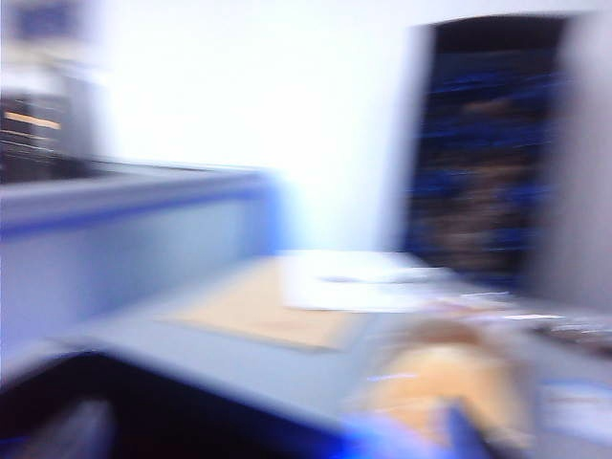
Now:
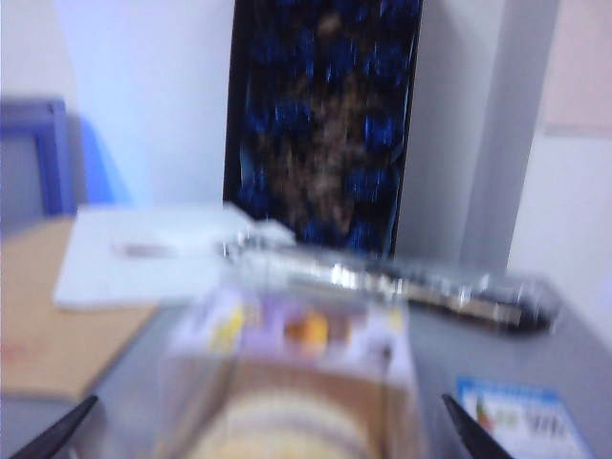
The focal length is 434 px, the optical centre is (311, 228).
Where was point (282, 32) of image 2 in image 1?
[445, 118]
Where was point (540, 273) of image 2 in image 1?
out of view
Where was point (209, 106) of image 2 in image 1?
[381, 174]
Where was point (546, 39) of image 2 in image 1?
out of view
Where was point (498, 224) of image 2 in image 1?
out of view
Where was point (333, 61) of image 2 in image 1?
[488, 138]
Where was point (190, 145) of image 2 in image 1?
[364, 204]
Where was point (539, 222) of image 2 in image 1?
out of view
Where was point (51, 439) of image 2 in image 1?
on the gripper
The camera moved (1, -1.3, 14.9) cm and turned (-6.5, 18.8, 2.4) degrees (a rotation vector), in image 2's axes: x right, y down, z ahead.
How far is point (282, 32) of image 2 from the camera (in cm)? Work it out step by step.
Match in image 1: (445, 118)
Lens distortion: small
Without the rotation = (445, 118) rotated by (6.5, -18.8, -2.4) degrees = (295, 67)
Disparity in y = 67 - 32 = 35 px
Pixels from centre = 67 - 228 = -161 px
Depth = (focal length * move down - pixels from centre * move ahead) / disparity = (434 * (-1.3) - (-161) * 14.9) / 35 = (-564.2 - (-2398.9)) / 35 = 1834.7 / 35 = 52.4 cm
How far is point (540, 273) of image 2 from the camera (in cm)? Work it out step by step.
Match in image 1: out of view, so can't triangulate
Estimated depth: about 45.3 cm
